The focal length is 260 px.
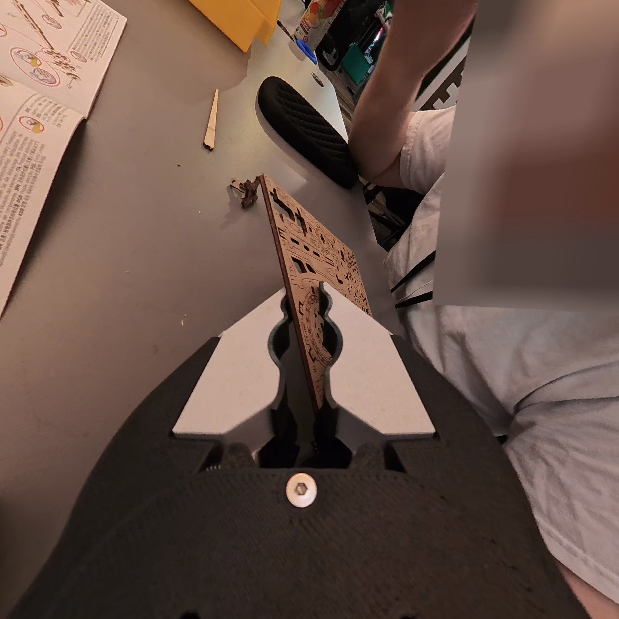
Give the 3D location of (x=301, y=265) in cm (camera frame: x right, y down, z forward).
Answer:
(-0.4, -2.4, 14.4)

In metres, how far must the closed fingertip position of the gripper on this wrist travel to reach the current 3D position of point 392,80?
0.269

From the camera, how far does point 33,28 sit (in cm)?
17.1

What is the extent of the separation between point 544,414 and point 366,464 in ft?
0.989

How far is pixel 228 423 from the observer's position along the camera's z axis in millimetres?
66

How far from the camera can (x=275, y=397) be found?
0.073 m

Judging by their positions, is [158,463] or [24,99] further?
[24,99]

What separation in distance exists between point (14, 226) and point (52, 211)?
24 millimetres

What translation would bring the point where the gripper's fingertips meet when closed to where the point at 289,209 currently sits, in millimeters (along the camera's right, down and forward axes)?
(-12, -47, 7)

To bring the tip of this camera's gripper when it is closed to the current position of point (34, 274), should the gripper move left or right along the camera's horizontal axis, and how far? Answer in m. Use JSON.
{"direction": "left", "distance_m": 0.129}

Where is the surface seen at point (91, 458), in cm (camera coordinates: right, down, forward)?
(-9.2, 6.3, 11.0)

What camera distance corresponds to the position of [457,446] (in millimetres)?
61

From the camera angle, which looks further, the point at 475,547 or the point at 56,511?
the point at 56,511

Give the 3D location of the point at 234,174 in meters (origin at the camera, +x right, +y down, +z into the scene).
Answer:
(-0.072, -0.129, 0.248)

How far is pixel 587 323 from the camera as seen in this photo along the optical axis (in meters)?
0.236

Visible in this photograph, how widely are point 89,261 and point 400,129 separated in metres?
0.366

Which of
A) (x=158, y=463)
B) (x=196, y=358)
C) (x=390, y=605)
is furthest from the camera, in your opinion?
(x=196, y=358)

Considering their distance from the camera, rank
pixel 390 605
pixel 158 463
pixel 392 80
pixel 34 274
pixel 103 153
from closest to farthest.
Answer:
pixel 390 605 → pixel 158 463 → pixel 34 274 → pixel 103 153 → pixel 392 80

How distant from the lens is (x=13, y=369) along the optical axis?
0.106 meters

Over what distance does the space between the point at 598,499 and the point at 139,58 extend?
1.708 feet

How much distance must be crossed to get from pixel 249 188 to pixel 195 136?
7.1 cm

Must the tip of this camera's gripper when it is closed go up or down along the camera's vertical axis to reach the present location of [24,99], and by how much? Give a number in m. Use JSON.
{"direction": "up", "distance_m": 0.095}

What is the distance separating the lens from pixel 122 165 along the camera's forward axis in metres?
0.175

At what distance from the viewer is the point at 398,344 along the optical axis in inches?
3.59

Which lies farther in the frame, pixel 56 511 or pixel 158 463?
pixel 56 511

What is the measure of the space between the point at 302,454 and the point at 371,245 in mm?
309

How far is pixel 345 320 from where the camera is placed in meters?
0.104
